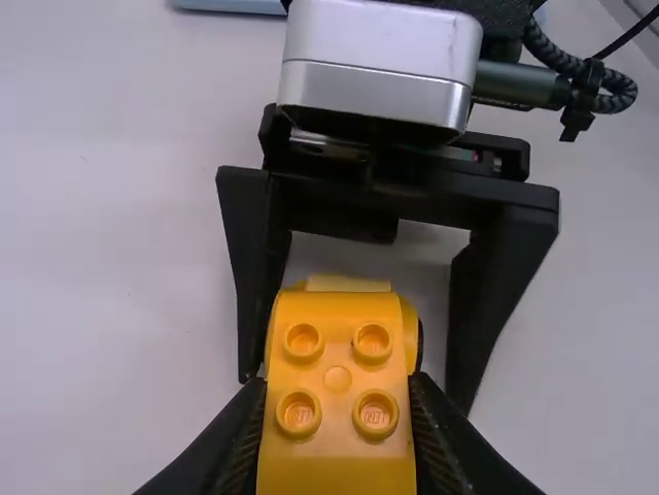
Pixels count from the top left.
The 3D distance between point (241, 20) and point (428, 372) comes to 38 cm.
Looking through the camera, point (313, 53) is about 9 cm away.
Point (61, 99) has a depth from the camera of 29 cm.
